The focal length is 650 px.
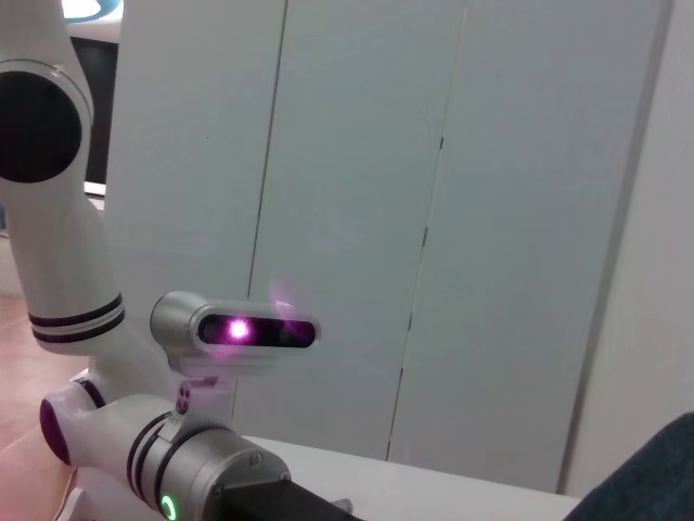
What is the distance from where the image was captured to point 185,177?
1395mm

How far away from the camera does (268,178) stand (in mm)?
1356

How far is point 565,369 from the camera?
1.31 m

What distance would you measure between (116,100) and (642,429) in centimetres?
117.8

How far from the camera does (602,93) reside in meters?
1.21

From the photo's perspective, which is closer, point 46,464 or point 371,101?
point 371,101

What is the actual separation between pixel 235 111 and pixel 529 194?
2.004 ft

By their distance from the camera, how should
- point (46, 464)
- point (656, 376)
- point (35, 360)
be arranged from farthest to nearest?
point (35, 360) → point (46, 464) → point (656, 376)

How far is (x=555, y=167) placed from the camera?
4.088 feet

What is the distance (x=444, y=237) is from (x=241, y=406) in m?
0.59

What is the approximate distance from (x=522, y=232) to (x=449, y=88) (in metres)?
0.31

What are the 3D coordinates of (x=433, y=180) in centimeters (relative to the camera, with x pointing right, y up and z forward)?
(15.6, 16.2, 129.3)

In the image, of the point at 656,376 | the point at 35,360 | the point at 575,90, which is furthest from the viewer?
the point at 35,360

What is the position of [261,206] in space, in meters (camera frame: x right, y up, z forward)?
(-0.192, 0.118, 1.369)

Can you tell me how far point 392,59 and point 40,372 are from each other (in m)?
2.51

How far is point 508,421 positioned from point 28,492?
1577 millimetres

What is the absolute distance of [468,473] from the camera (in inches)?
54.76

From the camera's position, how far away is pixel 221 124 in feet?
4.45

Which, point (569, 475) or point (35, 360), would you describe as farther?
point (35, 360)

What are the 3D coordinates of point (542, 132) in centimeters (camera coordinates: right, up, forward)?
(35.4, 24.4, 123.9)

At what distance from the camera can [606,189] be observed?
1.24 meters

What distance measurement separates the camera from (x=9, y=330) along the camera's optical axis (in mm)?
3517

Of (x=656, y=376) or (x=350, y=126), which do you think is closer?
(x=656, y=376)
